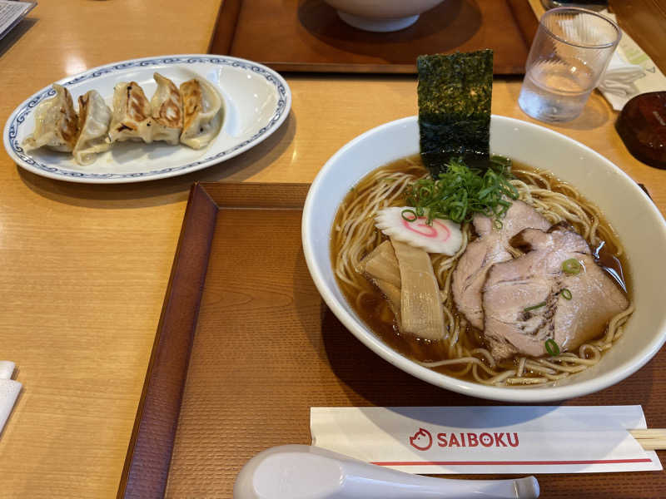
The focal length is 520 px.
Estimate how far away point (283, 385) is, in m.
0.289
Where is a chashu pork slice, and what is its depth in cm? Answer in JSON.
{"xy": [543, 298], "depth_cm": 29.4}
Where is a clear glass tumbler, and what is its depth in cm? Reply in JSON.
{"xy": [566, 62], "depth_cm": 45.2}
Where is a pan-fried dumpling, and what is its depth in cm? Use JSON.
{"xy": [166, 111], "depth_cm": 41.2}
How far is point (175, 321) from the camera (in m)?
0.300
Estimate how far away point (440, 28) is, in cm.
52.6
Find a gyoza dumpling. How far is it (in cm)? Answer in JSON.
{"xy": [91, 127], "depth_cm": 40.1}
